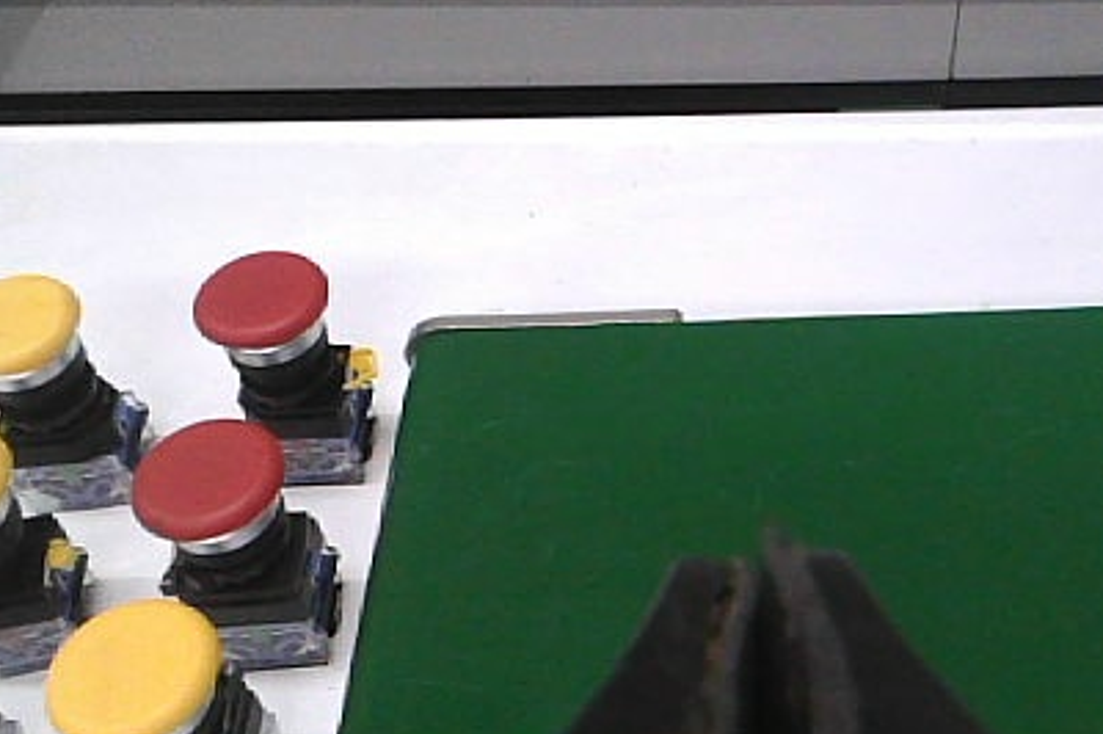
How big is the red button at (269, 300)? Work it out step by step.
True span ≈ 3.7 cm
Opposite edges: (197, 300), (326, 300)
Span in pixels = 326 - 197 = 129 px
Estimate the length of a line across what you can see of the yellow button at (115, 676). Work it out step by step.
True span ≈ 3.6 cm
Opposite edges: (51, 676), (216, 676)
Span in pixels = 216 - 51 = 165 px
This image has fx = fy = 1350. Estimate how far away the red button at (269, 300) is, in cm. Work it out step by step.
Distance = focal length * true span / span in pixels = 1350 * 3.7 / 129 = 38.7 cm
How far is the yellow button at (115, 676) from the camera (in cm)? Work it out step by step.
Distance = focal length * true span / span in pixels = 1350 * 3.6 / 165 = 29.5 cm
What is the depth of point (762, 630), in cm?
11.0
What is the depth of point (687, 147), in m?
0.555
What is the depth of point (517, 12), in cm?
53.7
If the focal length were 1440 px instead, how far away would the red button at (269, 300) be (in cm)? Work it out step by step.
Distance = focal length * true span / span in pixels = 1440 * 3.7 / 129 = 41.3 cm
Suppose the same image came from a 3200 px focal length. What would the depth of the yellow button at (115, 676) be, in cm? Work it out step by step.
Distance = focal length * true span / span in pixels = 3200 * 3.6 / 165 = 69.8 cm
